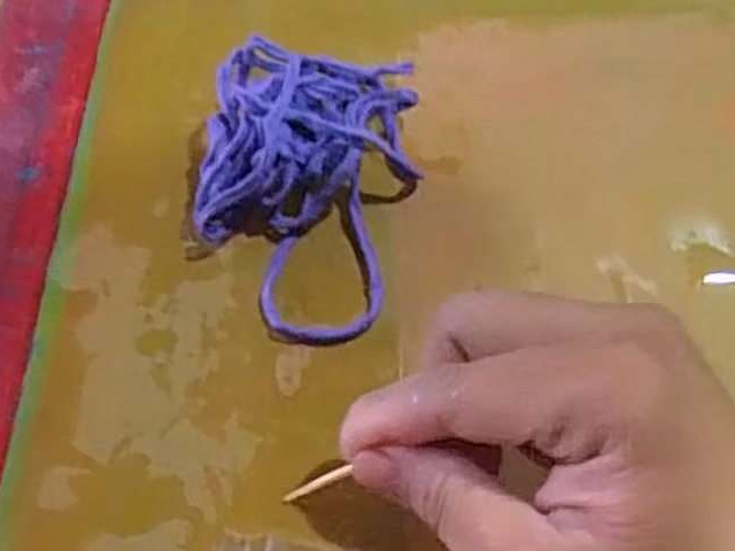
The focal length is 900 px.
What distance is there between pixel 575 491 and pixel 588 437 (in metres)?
0.012

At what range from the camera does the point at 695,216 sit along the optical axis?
286 millimetres

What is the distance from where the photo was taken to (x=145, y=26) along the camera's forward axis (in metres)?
0.317

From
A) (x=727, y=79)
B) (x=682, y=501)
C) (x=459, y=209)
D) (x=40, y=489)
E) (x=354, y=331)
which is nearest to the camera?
(x=682, y=501)

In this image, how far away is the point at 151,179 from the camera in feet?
0.930

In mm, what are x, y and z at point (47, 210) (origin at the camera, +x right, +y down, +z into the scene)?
(-100, -20, 277)

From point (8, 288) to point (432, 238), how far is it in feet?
0.422

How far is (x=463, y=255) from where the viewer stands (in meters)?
0.274

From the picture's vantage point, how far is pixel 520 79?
31.0 cm

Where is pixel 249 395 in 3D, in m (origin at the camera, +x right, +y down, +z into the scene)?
(-0.033, 0.033, 0.247)

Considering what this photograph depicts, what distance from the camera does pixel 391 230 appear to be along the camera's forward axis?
27.8 centimetres

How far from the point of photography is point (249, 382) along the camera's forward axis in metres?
0.249

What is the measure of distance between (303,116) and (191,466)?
4.19 inches

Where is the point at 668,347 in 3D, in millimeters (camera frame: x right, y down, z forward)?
(63, 15, 191)

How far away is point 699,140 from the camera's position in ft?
0.990

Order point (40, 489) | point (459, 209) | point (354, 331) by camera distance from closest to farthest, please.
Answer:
1. point (40, 489)
2. point (354, 331)
3. point (459, 209)

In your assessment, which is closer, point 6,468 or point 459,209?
point 6,468

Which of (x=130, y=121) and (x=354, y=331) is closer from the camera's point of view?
(x=354, y=331)

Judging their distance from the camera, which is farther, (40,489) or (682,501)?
(40,489)

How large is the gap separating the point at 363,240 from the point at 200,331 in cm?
5.5

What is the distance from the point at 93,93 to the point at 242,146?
69 millimetres

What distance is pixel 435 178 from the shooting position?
0.289m

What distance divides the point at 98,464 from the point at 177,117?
120mm
